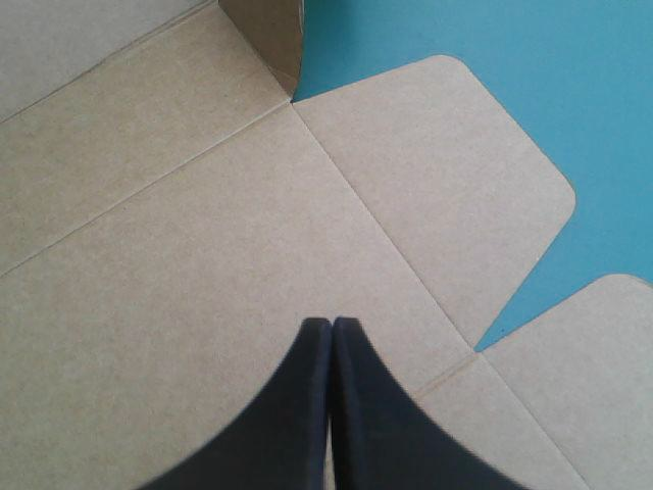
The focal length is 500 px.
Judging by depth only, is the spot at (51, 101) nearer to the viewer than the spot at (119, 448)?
no
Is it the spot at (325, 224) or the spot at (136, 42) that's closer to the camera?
spot at (325, 224)
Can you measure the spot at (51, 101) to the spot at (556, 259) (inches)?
12.6
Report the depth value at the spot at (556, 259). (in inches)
10.8
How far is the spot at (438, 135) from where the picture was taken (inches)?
12.0
